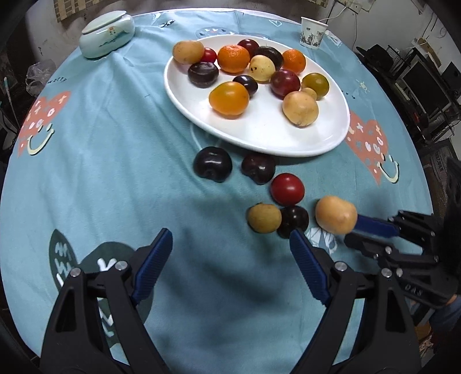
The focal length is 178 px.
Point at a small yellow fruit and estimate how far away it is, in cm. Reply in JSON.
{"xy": [264, 218], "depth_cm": 14.4}
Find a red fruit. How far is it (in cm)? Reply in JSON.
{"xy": [287, 189], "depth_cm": 15.2}
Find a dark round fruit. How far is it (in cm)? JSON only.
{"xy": [294, 222], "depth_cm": 14.5}
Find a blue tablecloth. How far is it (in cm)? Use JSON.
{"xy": [116, 143], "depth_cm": 16.5}
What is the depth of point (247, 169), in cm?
16.3
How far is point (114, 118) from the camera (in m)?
0.176
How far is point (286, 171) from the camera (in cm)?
17.9
